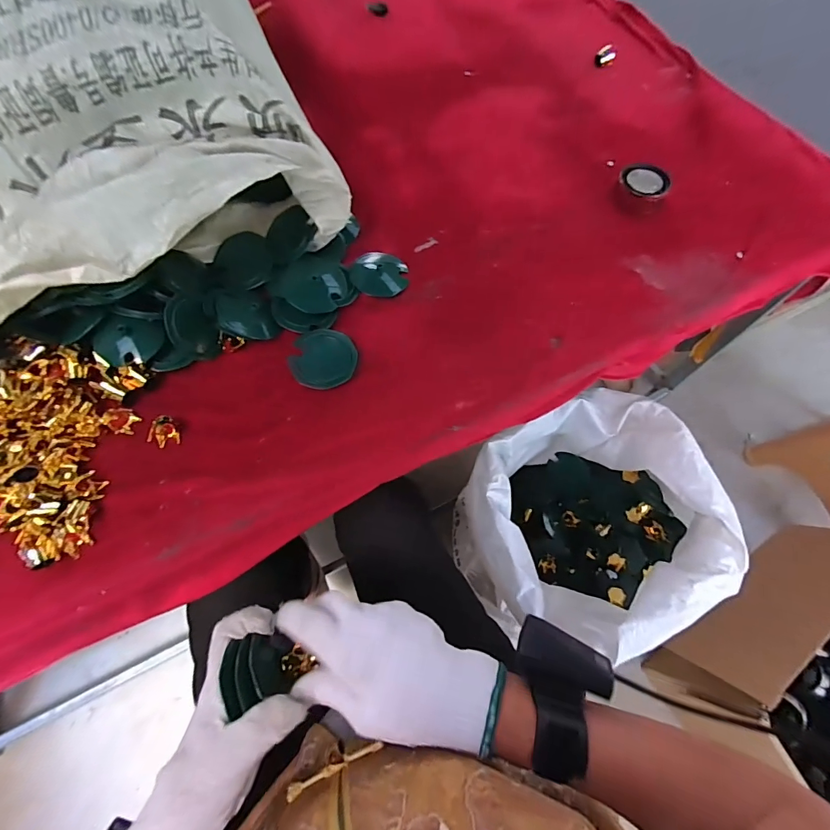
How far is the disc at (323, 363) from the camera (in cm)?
47.0
